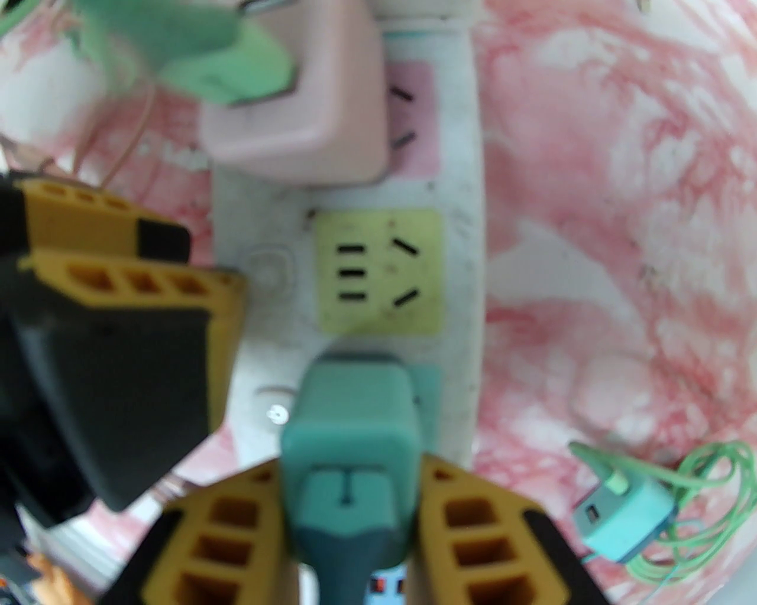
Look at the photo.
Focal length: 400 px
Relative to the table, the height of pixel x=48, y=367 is 3.9 inches.
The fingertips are 2.1 inches off the table.
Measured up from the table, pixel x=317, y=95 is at 3.2 inches.
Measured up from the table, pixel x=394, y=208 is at 1.2 inches.
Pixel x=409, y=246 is 1.2 inches above the table.
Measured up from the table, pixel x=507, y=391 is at 0.0 inches.
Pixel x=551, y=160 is 0.0 inches above the table.
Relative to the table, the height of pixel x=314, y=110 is 3.2 inches.
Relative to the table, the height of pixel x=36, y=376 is 3.9 inches.
